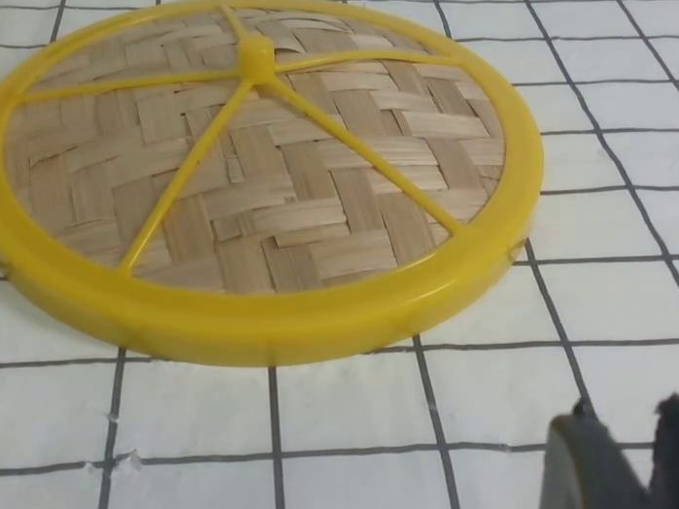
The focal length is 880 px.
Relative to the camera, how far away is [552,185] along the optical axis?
1.155ft

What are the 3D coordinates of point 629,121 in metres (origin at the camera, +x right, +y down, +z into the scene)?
(0.123, -0.056, 0.386)

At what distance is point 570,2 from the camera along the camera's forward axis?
465 mm

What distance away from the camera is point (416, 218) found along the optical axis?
0.298m

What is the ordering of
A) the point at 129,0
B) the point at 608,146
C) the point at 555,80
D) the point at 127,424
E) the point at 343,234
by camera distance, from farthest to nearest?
1. the point at 129,0
2. the point at 555,80
3. the point at 608,146
4. the point at 343,234
5. the point at 127,424

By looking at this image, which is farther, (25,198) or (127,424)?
(25,198)

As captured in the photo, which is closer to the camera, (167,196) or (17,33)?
(167,196)

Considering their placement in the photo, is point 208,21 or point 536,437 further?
point 208,21

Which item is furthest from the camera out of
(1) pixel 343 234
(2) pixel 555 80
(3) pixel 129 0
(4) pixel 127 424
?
(3) pixel 129 0

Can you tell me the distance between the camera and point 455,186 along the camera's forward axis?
0.312 m

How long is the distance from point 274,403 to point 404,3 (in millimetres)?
267

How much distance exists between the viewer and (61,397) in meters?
0.265

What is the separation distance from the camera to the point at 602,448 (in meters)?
0.101

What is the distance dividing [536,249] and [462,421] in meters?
0.085

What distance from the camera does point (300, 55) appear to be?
351 millimetres

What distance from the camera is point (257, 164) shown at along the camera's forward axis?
303 mm

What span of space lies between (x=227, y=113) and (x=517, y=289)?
0.120 meters

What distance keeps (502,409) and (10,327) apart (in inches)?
6.31

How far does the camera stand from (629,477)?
0.095 metres

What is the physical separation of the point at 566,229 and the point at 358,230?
89 millimetres

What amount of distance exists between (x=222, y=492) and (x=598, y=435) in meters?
0.160

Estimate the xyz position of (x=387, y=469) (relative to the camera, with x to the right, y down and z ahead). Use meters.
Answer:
(0.013, 0.061, 0.252)

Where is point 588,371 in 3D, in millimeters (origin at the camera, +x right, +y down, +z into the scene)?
(78, 37, 282)
